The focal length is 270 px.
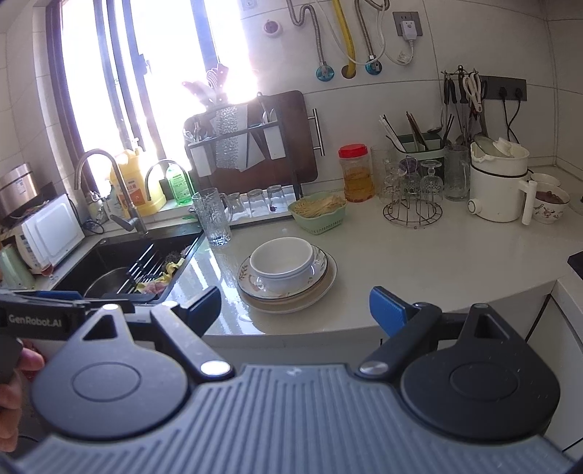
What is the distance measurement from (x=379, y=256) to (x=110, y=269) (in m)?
1.16

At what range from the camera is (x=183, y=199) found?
1.04m

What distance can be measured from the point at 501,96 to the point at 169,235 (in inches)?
52.37

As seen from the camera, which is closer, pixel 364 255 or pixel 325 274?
pixel 325 274

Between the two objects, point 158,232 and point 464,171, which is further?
point 158,232

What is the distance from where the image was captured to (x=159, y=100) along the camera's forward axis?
0.93 metres

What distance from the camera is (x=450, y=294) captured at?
415mm

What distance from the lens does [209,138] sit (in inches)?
27.90

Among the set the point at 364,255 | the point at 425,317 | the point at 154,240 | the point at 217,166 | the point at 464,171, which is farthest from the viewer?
the point at 154,240

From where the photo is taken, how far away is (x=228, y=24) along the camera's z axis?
0.72 metres

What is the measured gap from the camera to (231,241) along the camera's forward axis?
768 millimetres

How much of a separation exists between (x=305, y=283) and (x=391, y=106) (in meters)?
0.64

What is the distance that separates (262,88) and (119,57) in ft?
2.39

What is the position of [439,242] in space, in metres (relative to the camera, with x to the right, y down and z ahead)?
(0.332, 0.044, 0.555)

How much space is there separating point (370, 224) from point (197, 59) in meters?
0.85

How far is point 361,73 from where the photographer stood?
73.4cm

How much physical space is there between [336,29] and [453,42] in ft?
1.33

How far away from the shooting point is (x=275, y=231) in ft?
2.52

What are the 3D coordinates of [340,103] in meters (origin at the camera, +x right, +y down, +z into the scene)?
(0.143, -0.379, 0.787)

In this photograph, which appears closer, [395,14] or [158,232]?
[395,14]

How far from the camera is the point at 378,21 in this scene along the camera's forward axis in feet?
2.05

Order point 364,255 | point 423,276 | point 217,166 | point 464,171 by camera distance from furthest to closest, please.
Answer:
point 217,166, point 464,171, point 364,255, point 423,276

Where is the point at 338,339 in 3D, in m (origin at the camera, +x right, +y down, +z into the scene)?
(0.073, 0.196, 0.422)
